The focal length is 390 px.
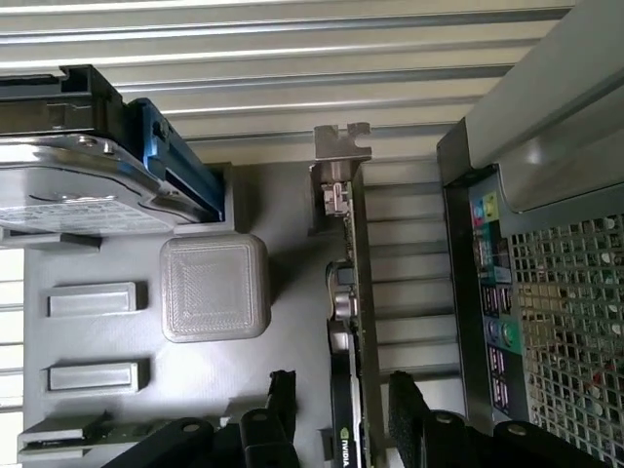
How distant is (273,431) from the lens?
0.289 feet

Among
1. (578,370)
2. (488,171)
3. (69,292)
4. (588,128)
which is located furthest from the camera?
(69,292)

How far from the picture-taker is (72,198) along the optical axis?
142 millimetres

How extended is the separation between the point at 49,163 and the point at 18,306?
0.642 ft

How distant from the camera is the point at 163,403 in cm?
23.4

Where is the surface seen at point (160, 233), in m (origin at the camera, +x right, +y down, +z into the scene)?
(-0.095, -0.003, 0.242)

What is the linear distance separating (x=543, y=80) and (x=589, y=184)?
4.1 centimetres

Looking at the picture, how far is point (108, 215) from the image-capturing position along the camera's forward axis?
0.173 meters

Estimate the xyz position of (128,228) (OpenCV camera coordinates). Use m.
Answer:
(-0.102, -0.005, 0.212)

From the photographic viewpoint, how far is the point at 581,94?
0.397 ft

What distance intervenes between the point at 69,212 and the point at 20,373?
152mm

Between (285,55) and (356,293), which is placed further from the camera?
(285,55)

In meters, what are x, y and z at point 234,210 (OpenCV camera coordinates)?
(-0.043, -0.016, 0.214)

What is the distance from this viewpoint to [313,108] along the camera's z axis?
26.2 cm

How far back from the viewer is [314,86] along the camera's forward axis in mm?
264

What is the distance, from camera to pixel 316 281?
9.62 inches

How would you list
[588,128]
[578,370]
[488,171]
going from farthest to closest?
[488,171], [578,370], [588,128]

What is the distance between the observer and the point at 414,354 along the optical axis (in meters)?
0.246

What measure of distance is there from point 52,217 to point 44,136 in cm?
8.9

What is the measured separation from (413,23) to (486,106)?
0.127 metres

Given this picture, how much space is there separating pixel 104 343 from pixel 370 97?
0.236m

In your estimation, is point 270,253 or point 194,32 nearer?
point 270,253

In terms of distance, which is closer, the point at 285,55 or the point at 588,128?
the point at 588,128
